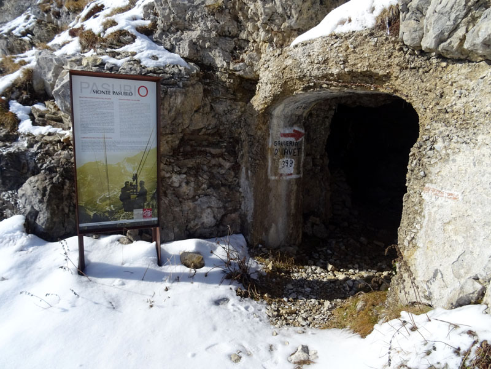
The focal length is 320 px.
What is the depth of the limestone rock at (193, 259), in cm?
471.9
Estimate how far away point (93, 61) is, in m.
5.121
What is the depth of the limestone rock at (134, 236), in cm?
514.8
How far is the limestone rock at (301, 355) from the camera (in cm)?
333.6
